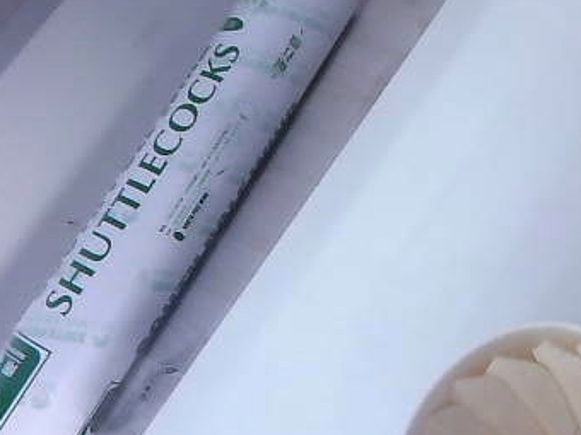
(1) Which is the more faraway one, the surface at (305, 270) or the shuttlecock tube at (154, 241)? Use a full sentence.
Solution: Of the pair the surface at (305, 270) and the shuttlecock tube at (154, 241), the one farther out is the shuttlecock tube at (154, 241).
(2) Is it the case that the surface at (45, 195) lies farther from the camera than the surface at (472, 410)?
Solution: yes
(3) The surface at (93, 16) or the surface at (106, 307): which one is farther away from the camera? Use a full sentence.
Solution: Of the surface at (93, 16) and the surface at (106, 307), the one farther from the camera is the surface at (93, 16).
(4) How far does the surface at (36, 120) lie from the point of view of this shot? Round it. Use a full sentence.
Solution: From the lens, the surface at (36, 120) is about 53 centimetres away.
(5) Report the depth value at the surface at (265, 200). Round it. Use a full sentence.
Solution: The camera is separated from the surface at (265, 200) by 50 centimetres.
